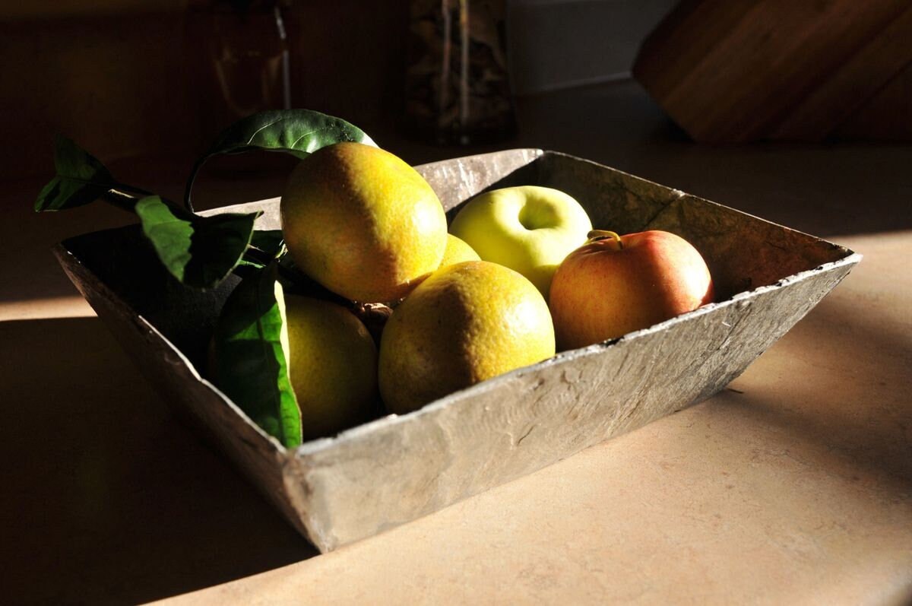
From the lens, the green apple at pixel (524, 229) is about 73.2 centimetres away.
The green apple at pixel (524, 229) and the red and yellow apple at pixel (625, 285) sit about 9.8 centimetres from each other.
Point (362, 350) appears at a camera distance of 62.4 centimetres.
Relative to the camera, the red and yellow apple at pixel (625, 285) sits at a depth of 64.9 centimetres.
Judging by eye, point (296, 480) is 51.9 centimetres from the camera.
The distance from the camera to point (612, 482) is 62.9 centimetres.
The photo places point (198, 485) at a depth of 62.8 centimetres.
